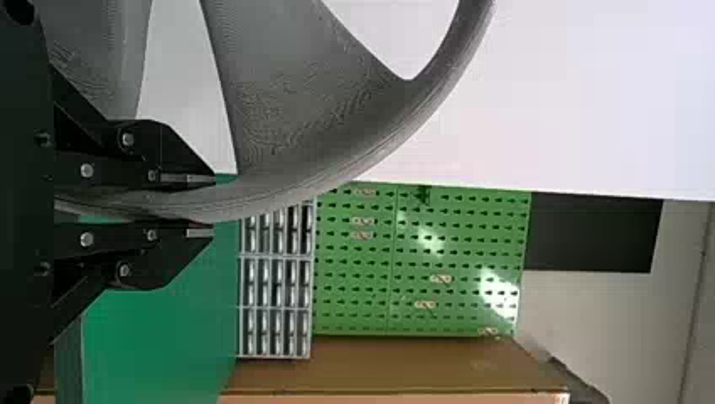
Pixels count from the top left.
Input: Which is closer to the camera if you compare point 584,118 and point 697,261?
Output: point 584,118
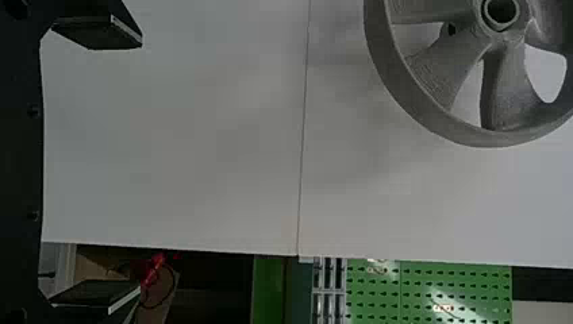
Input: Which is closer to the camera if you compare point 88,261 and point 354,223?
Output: point 354,223
